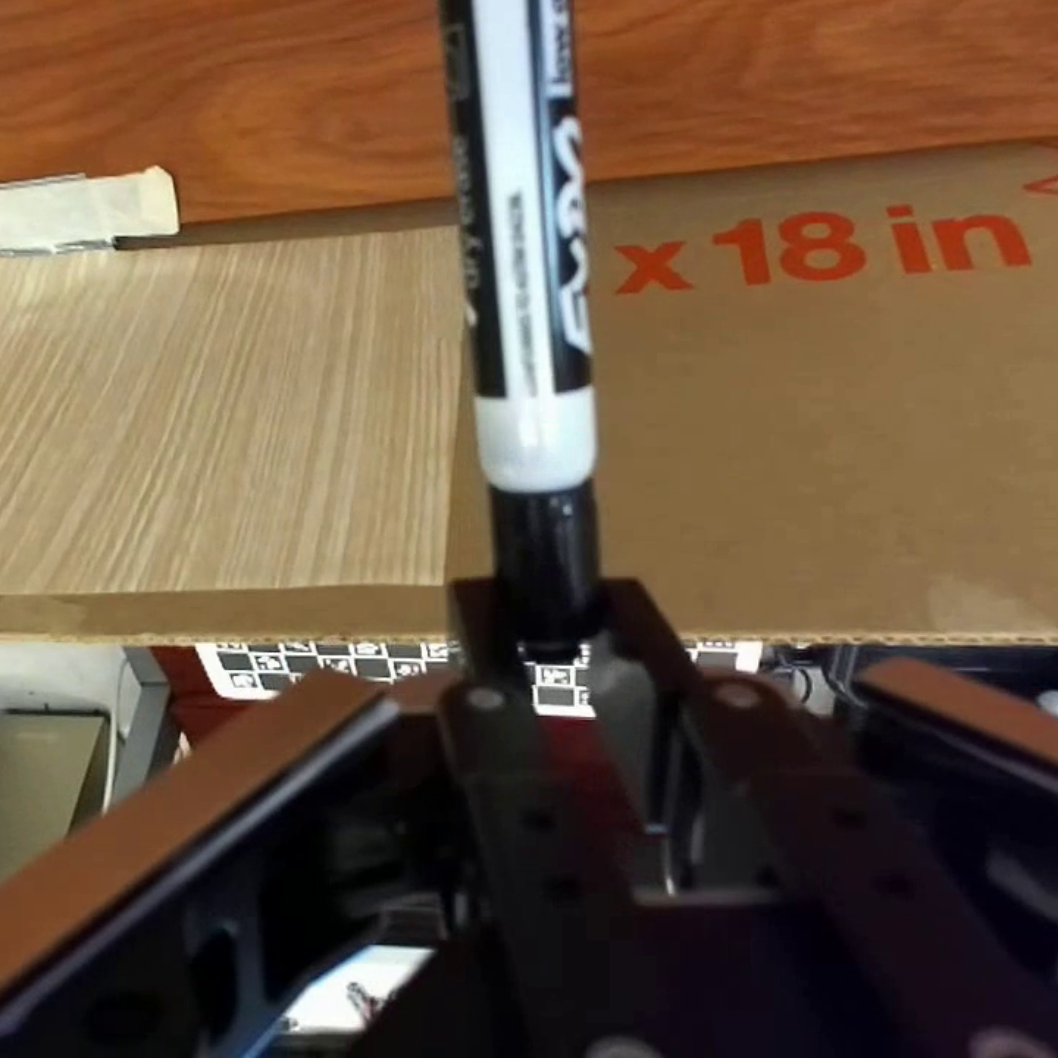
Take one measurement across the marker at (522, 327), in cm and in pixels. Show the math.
Real size ≈ 1.6 cm
Opposite edges: (467, 333), (587, 322)
Size in pixels = sqrt((587 - 467)^2 + (333 - 322)^2) = 121 px
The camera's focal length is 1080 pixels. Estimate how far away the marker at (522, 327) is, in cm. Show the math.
Depth = focal length * real size / size in pixels = 1080 * 1.6 / 121 = 14.3 cm
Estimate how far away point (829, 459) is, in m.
0.273
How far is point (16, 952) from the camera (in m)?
0.087
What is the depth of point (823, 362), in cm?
29.3
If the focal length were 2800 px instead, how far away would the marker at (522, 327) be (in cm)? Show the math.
Depth = focal length * real size / size in pixels = 2800 * 1.6 / 121 = 37.0 cm
